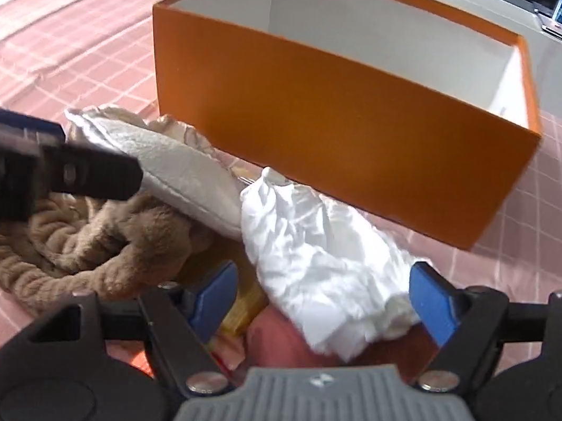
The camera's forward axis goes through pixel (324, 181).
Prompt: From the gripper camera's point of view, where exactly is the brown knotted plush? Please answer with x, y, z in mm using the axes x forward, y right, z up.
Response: 203, -161, -41

